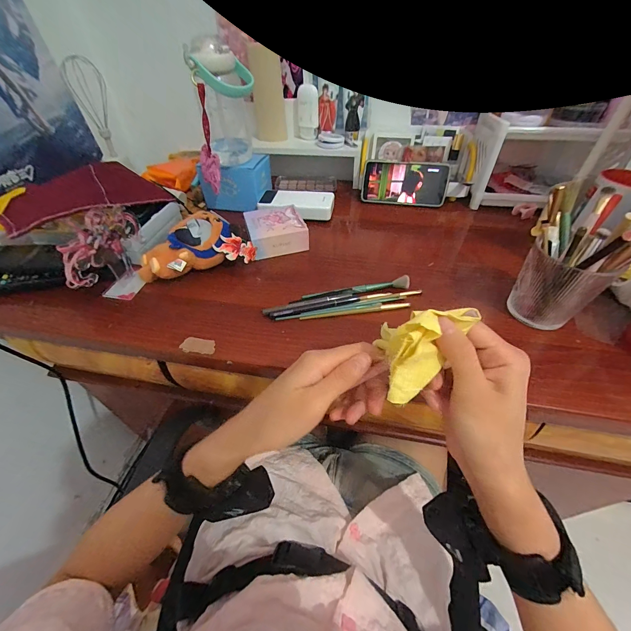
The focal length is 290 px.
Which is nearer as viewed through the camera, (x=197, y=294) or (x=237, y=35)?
(x=197, y=294)

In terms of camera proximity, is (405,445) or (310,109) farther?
(310,109)

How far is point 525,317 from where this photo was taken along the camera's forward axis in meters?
0.387

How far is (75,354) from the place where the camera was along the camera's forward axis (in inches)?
18.19

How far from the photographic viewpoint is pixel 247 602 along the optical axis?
0.280 meters

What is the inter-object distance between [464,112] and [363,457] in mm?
714

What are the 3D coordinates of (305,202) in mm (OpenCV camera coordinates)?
(-19, -212, 547)

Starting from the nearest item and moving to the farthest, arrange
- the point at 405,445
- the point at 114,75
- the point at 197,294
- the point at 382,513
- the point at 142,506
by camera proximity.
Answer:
the point at 142,506, the point at 382,513, the point at 197,294, the point at 405,445, the point at 114,75

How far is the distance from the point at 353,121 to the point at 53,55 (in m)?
0.564

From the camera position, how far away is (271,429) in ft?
0.691

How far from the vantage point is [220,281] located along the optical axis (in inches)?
18.42

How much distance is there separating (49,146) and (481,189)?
82.1 cm

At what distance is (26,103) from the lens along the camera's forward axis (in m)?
0.497

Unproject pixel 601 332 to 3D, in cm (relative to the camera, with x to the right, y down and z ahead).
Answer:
(36.5, 2.1, 37.3)

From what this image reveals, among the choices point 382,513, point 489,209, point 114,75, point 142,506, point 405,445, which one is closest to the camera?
point 142,506

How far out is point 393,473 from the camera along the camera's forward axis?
46.4 cm

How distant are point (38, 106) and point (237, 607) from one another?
803 mm

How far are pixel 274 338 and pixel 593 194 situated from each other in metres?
0.574

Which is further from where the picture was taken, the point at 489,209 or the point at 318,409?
the point at 489,209

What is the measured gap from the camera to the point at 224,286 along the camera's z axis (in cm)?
47.2

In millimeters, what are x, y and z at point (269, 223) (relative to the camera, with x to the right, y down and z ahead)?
(-76, -153, 487)

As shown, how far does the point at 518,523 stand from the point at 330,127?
721 mm

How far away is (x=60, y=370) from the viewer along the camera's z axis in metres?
0.563
